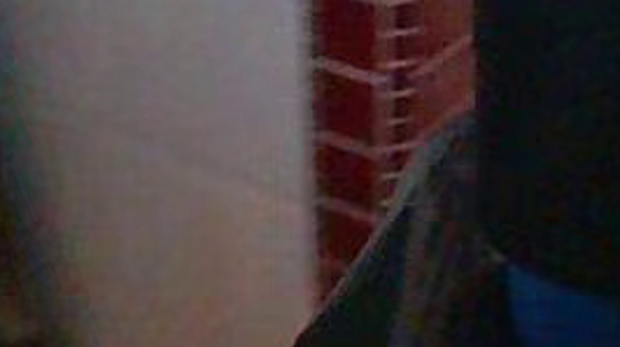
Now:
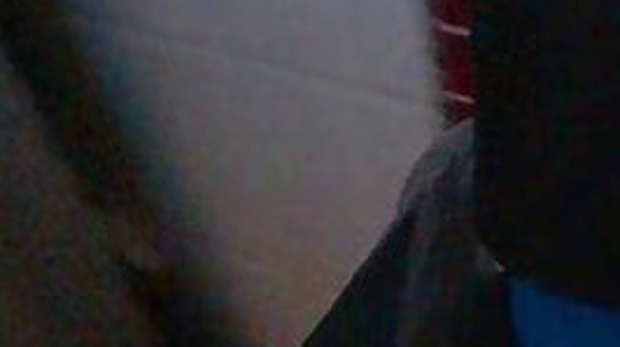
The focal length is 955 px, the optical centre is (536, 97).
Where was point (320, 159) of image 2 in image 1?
[196, 250]
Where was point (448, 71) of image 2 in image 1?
[327, 176]
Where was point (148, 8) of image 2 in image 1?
[54, 82]
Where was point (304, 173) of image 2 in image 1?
[179, 262]
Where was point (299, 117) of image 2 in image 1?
[182, 206]
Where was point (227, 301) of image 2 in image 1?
out of view
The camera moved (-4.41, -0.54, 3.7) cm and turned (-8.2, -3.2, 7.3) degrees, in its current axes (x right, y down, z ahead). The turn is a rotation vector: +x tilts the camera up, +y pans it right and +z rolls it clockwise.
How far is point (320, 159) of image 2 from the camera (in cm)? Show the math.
Match in image 1: (196, 250)
Lens distortion: small
Without the rotation = (196, 250) rotated by (8.2, 3.2, -7.3) degrees = (272, 148)
Shift in x = 272 - 320 = -48 px
Pixels from centre = 272 - 536 = -264 px
Depth = (focal length * move right - pixels from centre * move ahead) / shift = (955 * (-4.41) - (-264) * 3.7) / (-48) = (-4211.55 - (-976.8)) / (-48) = -3234.75 / (-48) = 67.4 cm
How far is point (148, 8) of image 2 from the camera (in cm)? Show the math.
Match in image 1: (54, 82)
Lens distortion: small
Without the rotation = (54, 82) rotated by (8.2, 3.2, -7.3) degrees = (109, 4)
Shift in x = 109 - 148 = -39 px
Pixels from centre = 109 - 536 = -427 px
Depth = (focal length * move right - pixels from centre * move ahead) / shift = (955 * (-4.41) - (-427) * 3.7) / (-39) = (-4211.55 - (-1579.9)) / (-39) = -2631.65 / (-39) = 67.5 cm
